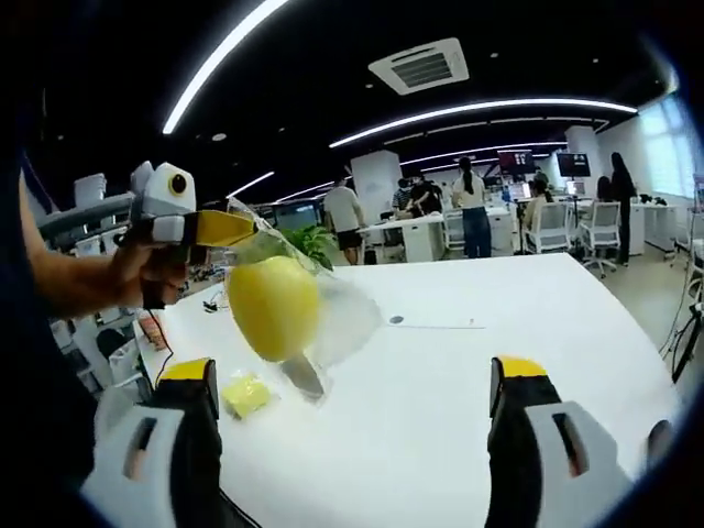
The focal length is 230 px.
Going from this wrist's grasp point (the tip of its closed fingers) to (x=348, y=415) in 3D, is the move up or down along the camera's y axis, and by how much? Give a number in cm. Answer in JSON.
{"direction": "down", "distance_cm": 20.5}

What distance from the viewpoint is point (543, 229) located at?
1.743m

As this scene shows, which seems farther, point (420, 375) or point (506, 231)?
point (506, 231)

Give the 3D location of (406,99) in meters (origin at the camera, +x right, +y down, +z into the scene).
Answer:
(0.814, -2.493, 2.909)

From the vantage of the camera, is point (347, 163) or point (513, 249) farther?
point (347, 163)

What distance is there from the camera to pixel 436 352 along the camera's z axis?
443 mm

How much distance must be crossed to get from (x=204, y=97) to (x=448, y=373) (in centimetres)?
316.7

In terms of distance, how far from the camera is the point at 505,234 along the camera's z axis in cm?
254.1

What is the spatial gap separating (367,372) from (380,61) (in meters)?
2.339

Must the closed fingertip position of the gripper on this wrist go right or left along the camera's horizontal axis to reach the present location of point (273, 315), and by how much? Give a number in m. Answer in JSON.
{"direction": "left", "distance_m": 0.064}

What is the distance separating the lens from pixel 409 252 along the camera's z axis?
3223 mm

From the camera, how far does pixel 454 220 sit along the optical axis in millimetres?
2799

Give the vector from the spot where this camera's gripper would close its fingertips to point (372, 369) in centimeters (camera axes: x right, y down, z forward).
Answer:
(2.7, 17.0, 31.3)

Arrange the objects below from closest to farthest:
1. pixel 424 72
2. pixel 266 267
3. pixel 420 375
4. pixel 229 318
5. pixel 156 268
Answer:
pixel 266 267, pixel 156 268, pixel 420 375, pixel 229 318, pixel 424 72

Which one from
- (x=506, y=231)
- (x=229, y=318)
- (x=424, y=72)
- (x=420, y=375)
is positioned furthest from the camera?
(x=506, y=231)

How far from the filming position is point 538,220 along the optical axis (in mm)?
1761

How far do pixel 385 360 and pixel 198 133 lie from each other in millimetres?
3739

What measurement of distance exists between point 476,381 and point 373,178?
5563mm

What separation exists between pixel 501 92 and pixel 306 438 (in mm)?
4272

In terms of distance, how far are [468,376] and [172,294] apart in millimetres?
469

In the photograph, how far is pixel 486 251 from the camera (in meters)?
2.490

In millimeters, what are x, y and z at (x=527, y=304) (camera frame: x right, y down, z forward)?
(478, 122, 500)

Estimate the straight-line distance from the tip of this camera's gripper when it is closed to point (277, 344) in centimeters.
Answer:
6.4

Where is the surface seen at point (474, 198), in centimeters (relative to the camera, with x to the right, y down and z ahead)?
(142.0, -72.3, 240.1)

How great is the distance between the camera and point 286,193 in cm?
570.9

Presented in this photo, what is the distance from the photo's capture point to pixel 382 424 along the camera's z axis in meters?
0.293

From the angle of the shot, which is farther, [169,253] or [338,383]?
[338,383]
